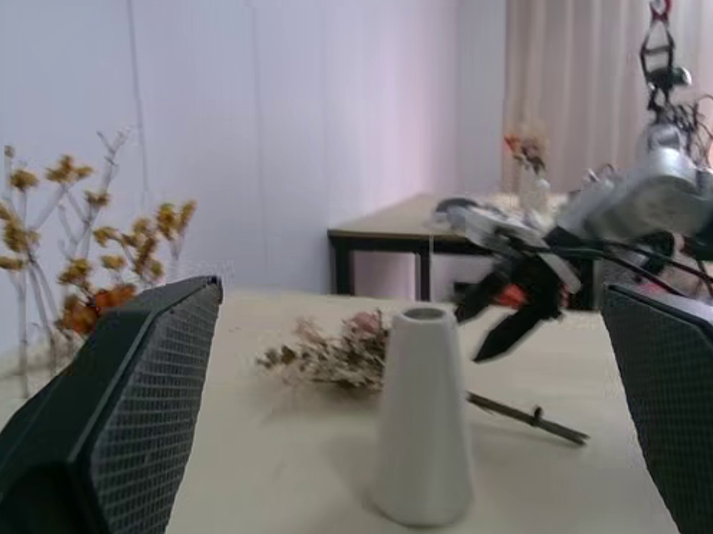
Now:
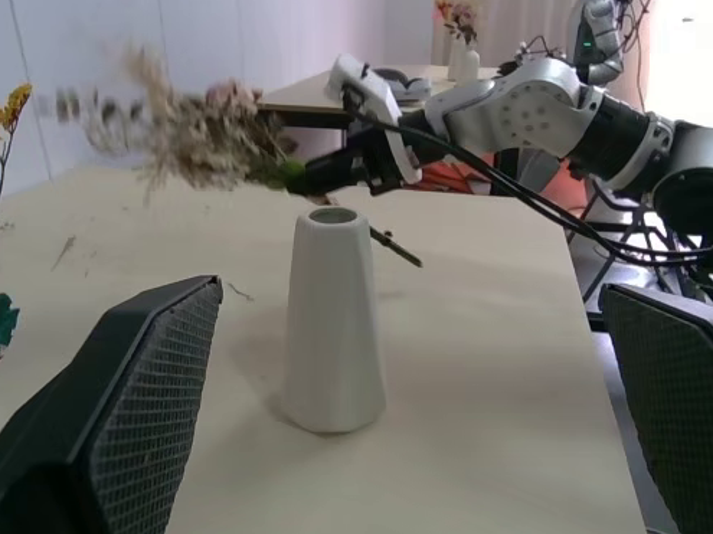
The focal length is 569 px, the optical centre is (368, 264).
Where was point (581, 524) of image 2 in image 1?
out of view
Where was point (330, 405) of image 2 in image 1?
[419, 495]
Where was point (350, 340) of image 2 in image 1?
[439, 431]
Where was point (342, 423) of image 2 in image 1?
[429, 516]
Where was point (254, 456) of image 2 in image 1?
out of view
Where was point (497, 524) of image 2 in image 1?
out of view
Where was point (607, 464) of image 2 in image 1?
out of view
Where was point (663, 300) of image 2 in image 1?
on the gripper
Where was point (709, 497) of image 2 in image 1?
on the gripper
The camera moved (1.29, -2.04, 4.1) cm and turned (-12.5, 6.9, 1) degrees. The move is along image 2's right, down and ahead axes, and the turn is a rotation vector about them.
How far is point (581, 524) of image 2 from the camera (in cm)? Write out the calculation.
Match in image 1: out of view, so can't triangulate
Estimated depth ≈ 30.3 cm
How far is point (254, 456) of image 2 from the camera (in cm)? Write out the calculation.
Match in image 1: out of view, so can't triangulate
Estimated depth ≈ 35.2 cm
